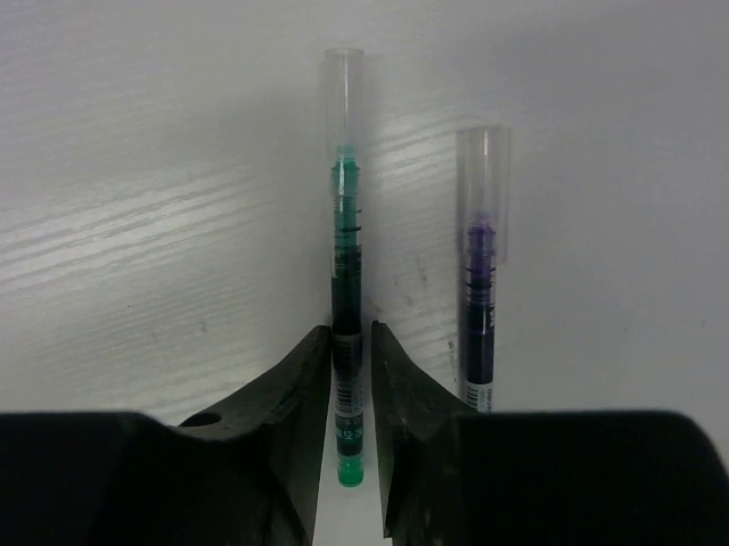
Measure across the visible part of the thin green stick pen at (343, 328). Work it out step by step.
Actual size: about 14.7 cm
Edge pixels: (343, 48), (343, 485)
Size in pixels = 485 - 48 = 437 px
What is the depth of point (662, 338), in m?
0.167
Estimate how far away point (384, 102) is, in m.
0.140
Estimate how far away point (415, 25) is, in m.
0.136
